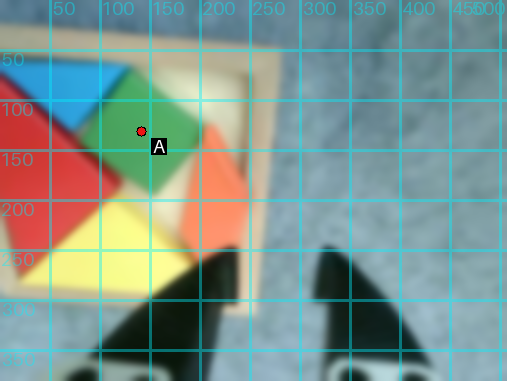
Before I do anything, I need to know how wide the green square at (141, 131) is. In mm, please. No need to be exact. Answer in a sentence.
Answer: The real width of the green square at (141, 131) is roughly 36 millimeters.
